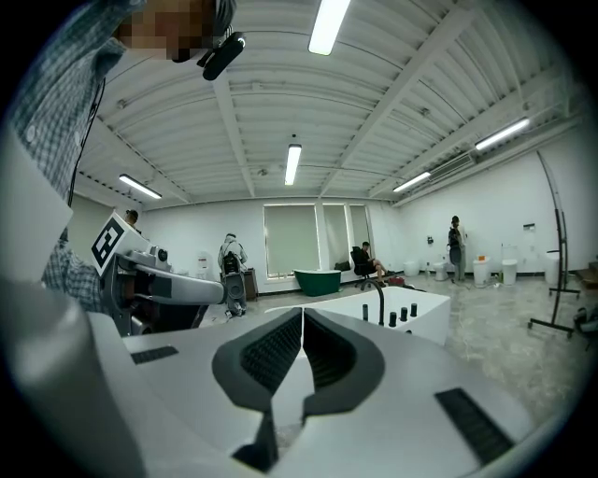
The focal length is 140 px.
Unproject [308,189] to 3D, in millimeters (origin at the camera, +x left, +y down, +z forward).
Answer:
(-267, -1475, 4090)

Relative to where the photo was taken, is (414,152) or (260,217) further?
(260,217)

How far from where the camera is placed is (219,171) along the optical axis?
269.2 cm

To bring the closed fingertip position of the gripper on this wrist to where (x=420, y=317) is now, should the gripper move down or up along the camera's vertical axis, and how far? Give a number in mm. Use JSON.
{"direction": "down", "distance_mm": 497}

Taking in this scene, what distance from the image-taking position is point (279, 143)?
2.13 meters

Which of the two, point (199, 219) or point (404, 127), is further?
point (199, 219)

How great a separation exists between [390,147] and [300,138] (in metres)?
1.79

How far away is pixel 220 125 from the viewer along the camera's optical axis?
1.56m

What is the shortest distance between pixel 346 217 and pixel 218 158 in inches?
153.68

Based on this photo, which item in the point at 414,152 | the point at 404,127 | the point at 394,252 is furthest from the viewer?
the point at 394,252

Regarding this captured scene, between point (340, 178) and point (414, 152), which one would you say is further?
point (340, 178)

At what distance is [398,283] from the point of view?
2330mm

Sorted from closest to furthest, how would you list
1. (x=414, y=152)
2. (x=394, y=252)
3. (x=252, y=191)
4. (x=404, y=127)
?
(x=404, y=127) < (x=414, y=152) < (x=252, y=191) < (x=394, y=252)

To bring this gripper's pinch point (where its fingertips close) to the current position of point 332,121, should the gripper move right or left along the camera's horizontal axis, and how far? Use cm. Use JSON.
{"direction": "right", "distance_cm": 48.8}

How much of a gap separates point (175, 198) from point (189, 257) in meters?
1.86

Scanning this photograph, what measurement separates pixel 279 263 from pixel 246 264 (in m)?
0.95

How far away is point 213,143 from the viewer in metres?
1.87

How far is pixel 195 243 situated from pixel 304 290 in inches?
132.38

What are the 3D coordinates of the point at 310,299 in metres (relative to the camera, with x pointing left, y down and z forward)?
(-0.259, 1.445, 3.229)

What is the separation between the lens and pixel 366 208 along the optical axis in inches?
180.95

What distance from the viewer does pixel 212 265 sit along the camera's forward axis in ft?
11.68

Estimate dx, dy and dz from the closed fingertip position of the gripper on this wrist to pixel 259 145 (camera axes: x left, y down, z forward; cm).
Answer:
(68.7, -166.4, 200.1)

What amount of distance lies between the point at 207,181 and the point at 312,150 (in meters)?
2.59

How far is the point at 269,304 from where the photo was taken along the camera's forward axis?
9.858 ft

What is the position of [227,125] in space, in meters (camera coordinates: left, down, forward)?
(0.943, -1.484, 1.427)

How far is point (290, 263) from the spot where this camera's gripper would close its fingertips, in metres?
4.02

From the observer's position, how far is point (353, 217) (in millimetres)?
4534
